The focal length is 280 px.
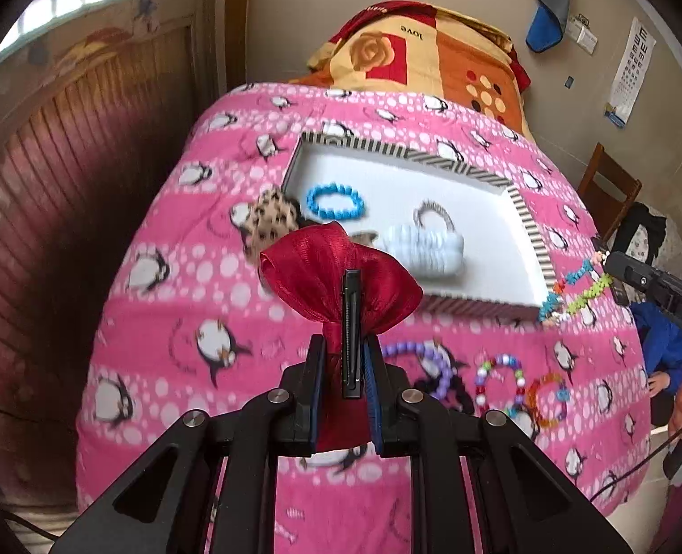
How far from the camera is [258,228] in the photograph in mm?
177

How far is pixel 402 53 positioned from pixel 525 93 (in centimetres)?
46.1

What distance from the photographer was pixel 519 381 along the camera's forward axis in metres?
0.206

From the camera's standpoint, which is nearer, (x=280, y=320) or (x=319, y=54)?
(x=280, y=320)

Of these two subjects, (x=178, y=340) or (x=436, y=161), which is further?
(x=436, y=161)

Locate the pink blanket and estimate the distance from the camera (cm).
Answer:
(176, 300), 20.3 cm

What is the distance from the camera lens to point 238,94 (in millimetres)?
379

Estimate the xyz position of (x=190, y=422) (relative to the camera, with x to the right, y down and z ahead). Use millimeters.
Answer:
(-43, 41, 62)

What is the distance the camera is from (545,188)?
39.3 centimetres

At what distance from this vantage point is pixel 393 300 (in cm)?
12.2

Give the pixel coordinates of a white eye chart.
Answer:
[632,72]

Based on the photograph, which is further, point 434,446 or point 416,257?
point 416,257

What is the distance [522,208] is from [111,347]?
489 millimetres

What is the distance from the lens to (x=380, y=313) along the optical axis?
0.119 metres

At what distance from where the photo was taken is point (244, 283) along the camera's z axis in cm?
22.4

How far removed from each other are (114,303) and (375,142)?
340 mm

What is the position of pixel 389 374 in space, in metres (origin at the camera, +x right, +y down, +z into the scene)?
(0.017, 0.034, 0.091)

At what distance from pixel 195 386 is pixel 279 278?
0.404 feet

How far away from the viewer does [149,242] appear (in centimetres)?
22.2
